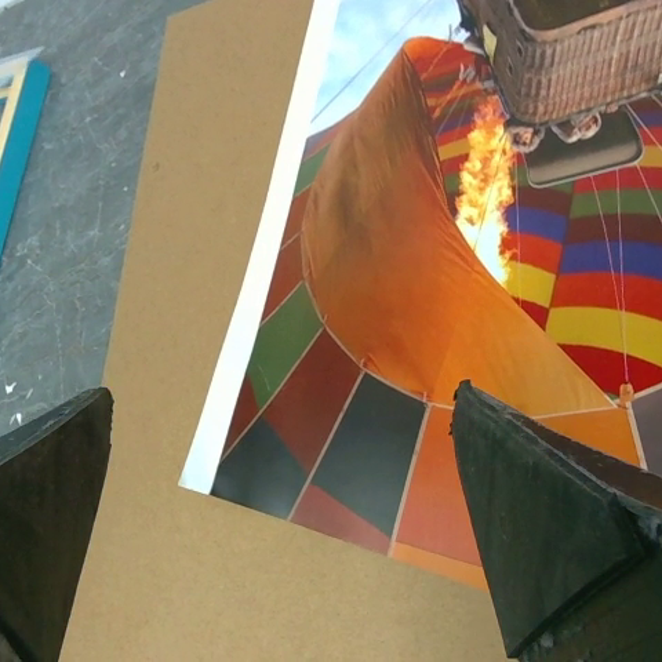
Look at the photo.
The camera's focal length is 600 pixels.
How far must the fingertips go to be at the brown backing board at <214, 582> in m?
I'd put it at 0.164 metres.

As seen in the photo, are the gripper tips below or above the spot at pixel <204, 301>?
In the photo, the gripper tips are below the spot at pixel <204, 301>.

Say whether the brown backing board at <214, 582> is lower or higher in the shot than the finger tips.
In the shot, the brown backing board at <214, 582> appears lower than the finger tips.

